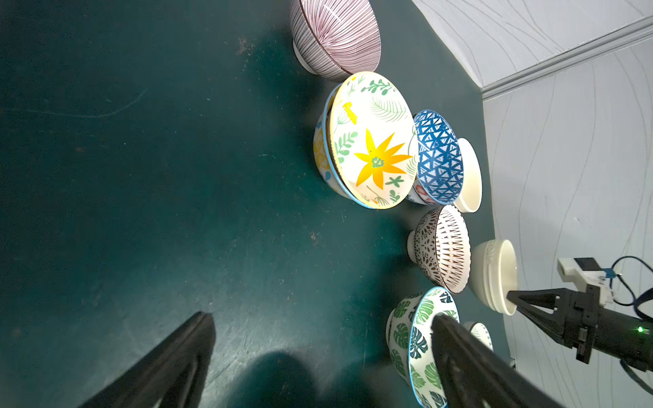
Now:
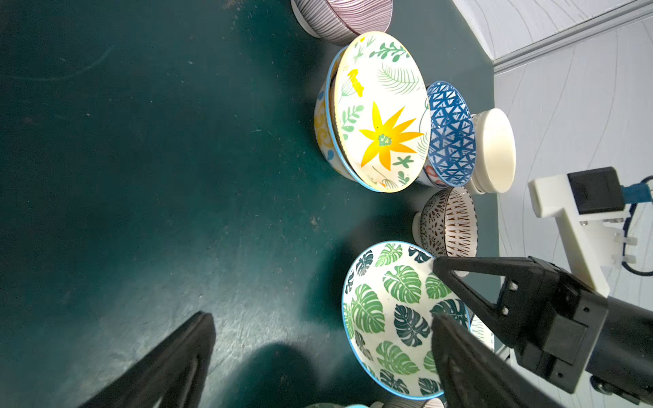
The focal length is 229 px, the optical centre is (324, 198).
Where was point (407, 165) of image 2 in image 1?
[398, 185]
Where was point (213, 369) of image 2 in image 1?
[219, 373]
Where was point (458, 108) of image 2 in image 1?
[445, 133]
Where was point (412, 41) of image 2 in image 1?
[401, 74]
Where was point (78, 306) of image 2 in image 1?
[106, 307]
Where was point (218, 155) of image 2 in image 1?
[229, 177]
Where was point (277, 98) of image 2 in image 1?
[280, 127]
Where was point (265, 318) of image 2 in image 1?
[268, 327]
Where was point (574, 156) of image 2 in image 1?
[563, 177]
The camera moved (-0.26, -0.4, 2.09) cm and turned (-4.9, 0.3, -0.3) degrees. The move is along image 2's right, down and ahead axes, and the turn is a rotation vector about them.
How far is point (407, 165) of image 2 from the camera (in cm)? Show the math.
Match in image 1: (398, 185)
Lens distortion: small
Without the rotation = (398, 185) rotated by (4.9, -0.3, 0.3) degrees = (397, 166)
Shift in x = 397 - 407 = -10 px
Pixels from centre = 397 - 324 = 73 px
Depth = (focal length * move right - pixels from centre * move ahead) / shift = (229 * (-0.26) - 73 * 2.09) / (-10) = (-59.54 - 152.57) / (-10) = -212.11 / (-10) = 21.2 cm
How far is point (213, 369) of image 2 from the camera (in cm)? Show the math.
Match in image 1: (219, 373)
Lens distortion: small, but non-square pixels can throw off triangulation
Depth by eye: about 15.4 cm
